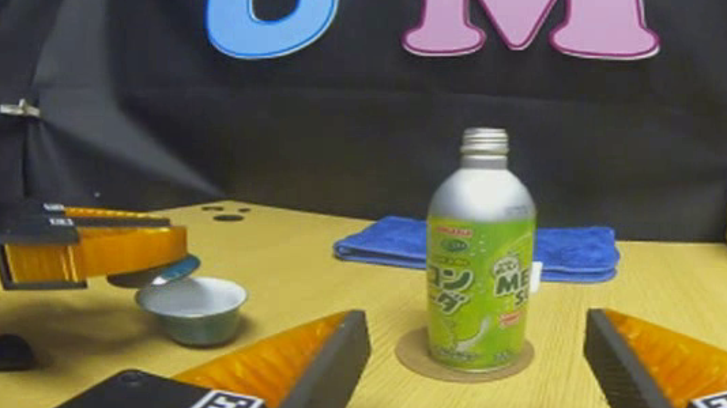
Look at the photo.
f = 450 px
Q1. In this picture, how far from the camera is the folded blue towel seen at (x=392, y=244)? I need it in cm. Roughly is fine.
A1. 53 centimeters

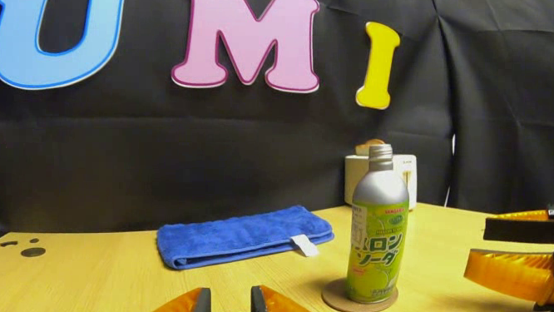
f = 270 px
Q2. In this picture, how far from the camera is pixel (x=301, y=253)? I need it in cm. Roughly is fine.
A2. 45 centimeters

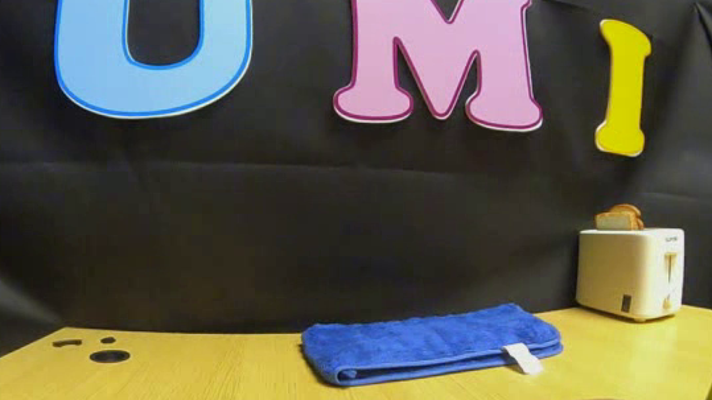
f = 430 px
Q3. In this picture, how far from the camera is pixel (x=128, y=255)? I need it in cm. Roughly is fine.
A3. 56 centimeters

